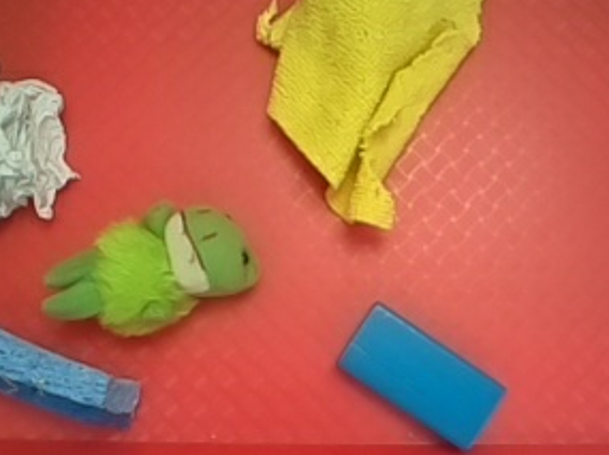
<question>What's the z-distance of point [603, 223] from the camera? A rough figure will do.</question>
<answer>Around 28 cm.</answer>
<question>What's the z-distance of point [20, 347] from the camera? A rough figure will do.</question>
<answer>Around 27 cm.</answer>
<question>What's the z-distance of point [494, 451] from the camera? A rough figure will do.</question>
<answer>Around 26 cm.</answer>
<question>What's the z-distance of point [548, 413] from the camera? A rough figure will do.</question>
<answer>Around 27 cm.</answer>
